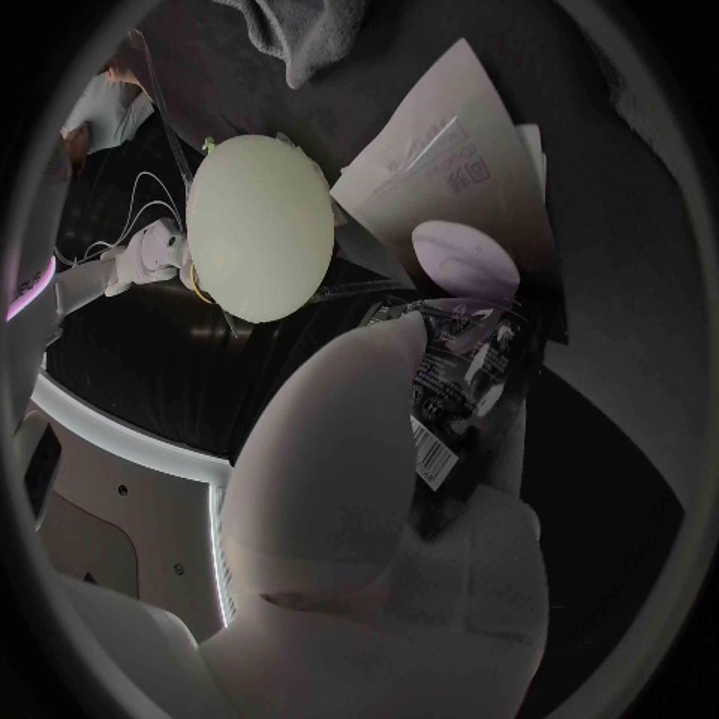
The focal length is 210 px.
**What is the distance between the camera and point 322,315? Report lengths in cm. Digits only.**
106.6

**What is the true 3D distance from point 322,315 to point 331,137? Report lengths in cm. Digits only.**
95.1

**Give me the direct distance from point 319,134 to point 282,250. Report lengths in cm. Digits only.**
9.3

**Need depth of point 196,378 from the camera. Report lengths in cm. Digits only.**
109.8

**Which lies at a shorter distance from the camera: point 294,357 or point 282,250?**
point 282,250

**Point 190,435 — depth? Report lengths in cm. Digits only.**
119.9

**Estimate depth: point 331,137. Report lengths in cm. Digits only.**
13.4

